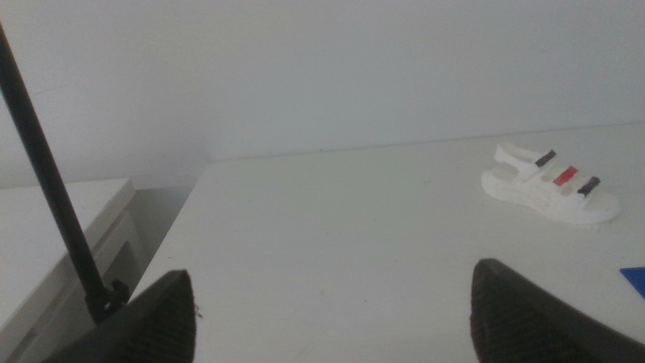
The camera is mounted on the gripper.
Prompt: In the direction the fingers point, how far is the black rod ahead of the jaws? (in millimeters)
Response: 282 millimetres.

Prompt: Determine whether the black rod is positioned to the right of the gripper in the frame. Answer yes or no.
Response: No.

